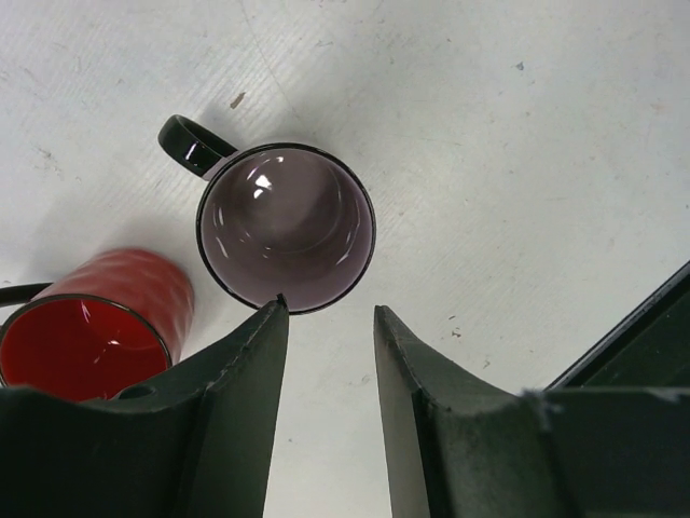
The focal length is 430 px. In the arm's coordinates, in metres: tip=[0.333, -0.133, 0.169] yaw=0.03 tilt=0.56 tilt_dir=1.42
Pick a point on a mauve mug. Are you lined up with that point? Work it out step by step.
Mauve mug: at (286, 226)
Going straight down, the gripper lands at: (315, 216)
Offset right in the image ≈ -0.020 m
Offset up in the image ≈ -0.006 m
Image right, in the arm's axes = (cos(yaw), sin(yaw)) = (cos(0.03), sin(0.03)) = (1.000, 0.030)
Image up, in the arm's axes = (-sin(yaw), cos(yaw)) = (-0.030, 1.000)
Move = offset right × image right + offset up × image up = -0.020 × (1.000, 0.030) + (-0.006) × (-0.030, 1.000) = (-0.020, -0.007) m
Target = tip + move = (0.333, -0.133) + (-0.020, -0.007) = (0.313, -0.140) m
Distance to move = √((-0.020)² + (-0.007)²) = 0.021 m
Lined up (within 0.02 m)? 0.021 ≥ 0.02, so no
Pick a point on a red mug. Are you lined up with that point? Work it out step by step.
Red mug: at (97, 331)
Going straight down, the gripper lands at: (315, 216)
Offset right in the image ≈ -0.155 m
Offset up in the image ≈ -0.078 m
Image right, in the arm's axes = (cos(yaw), sin(yaw)) = (cos(0.03), sin(0.03)) = (1.000, 0.030)
Image up, in the arm's axes = (-sin(yaw), cos(yaw)) = (-0.030, 1.000)
Move = offset right × image right + offset up × image up = -0.155 × (1.000, 0.030) + (-0.078) × (-0.030, 1.000) = (-0.153, -0.083) m
Target = tip + move = (0.333, -0.133) + (-0.153, -0.083) = (0.180, -0.216) m
Distance to move = √((-0.153)² + (-0.083)²) = 0.174 m
Lined up (within 0.02 m)? 0.174 ≥ 0.02, so no
